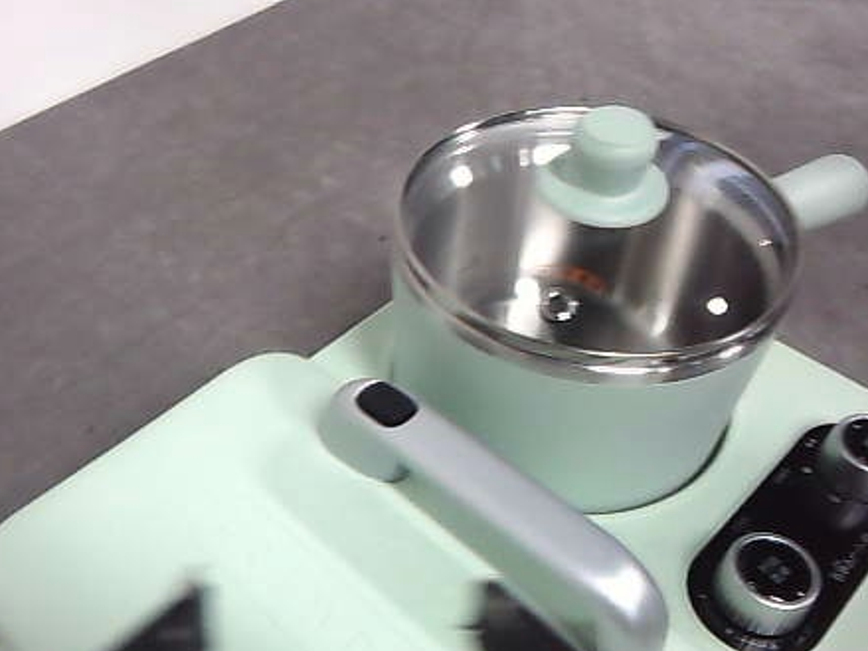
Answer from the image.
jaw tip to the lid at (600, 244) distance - 26 cm
